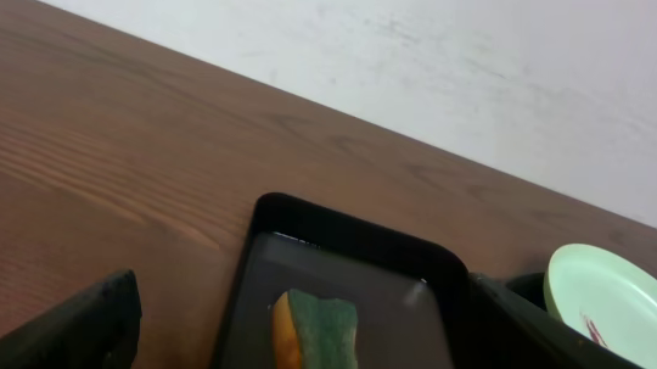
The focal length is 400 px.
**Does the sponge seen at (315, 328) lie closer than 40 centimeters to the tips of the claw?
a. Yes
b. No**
a.

